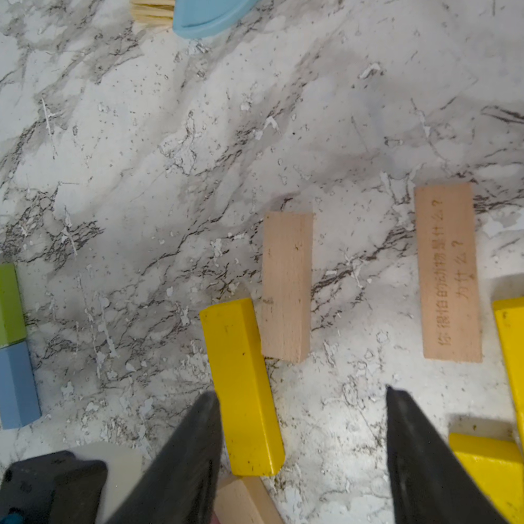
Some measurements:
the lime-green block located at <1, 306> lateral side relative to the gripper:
left
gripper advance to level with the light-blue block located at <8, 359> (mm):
139
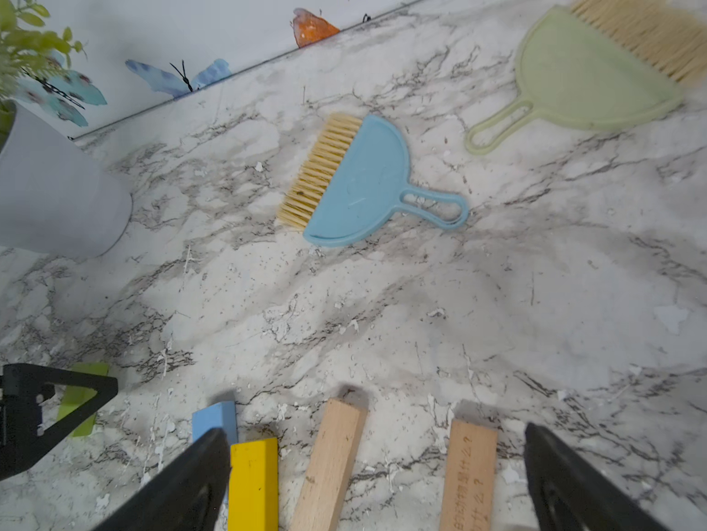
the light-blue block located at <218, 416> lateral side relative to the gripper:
left
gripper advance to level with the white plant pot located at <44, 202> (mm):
210
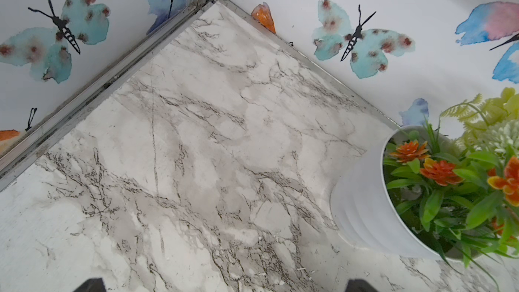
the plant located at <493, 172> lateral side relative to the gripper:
right
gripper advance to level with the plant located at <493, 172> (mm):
86
